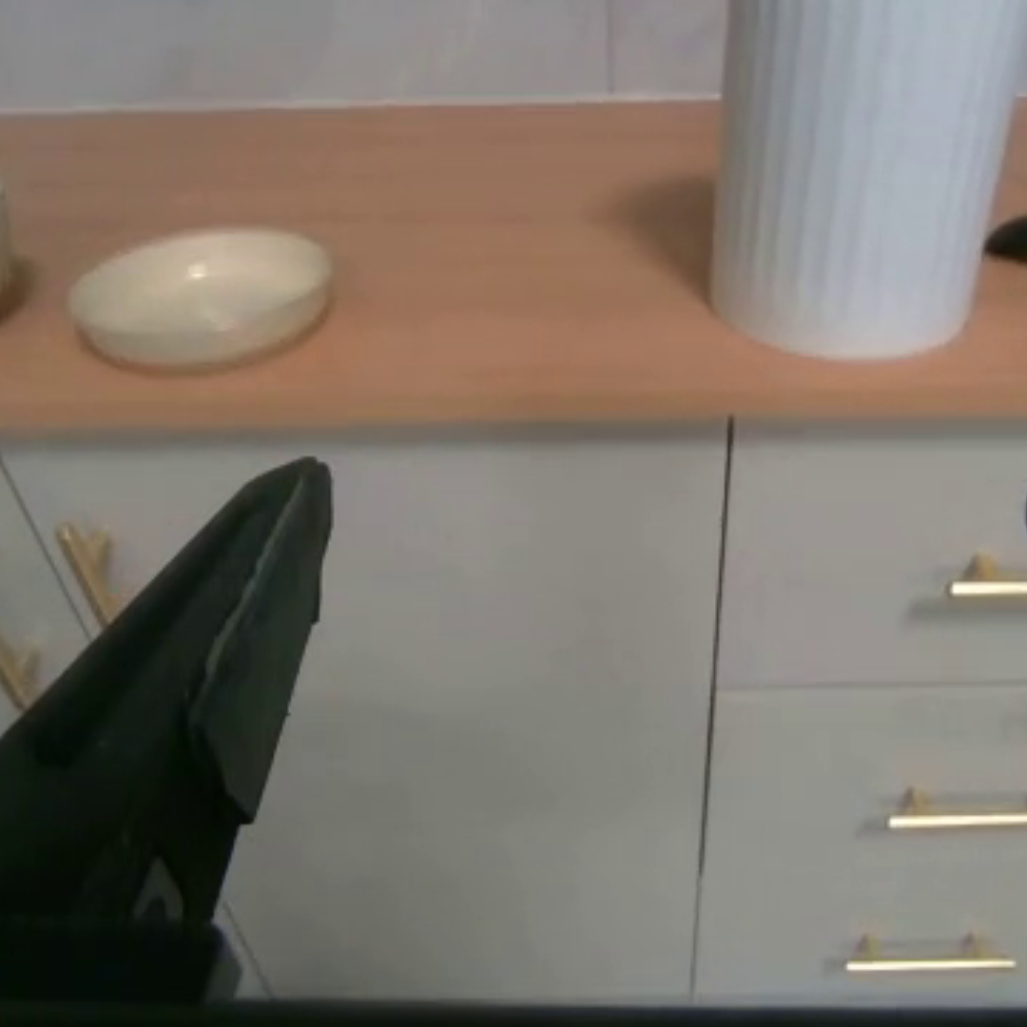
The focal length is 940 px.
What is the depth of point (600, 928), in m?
0.810
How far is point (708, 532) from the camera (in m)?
0.515
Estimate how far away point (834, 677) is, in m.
0.593
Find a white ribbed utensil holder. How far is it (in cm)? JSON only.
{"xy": [865, 81], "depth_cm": 38.9}
